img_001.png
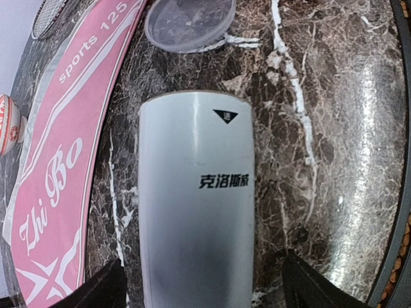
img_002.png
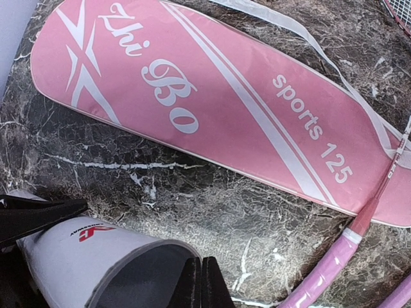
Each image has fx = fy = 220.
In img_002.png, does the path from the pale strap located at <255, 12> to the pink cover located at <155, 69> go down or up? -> down
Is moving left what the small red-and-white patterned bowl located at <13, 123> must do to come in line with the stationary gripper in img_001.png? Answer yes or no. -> no
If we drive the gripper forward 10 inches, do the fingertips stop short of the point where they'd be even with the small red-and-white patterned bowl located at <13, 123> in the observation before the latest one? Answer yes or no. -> no
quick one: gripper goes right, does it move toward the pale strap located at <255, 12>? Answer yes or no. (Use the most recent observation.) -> yes
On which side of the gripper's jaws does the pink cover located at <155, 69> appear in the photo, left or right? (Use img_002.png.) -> left
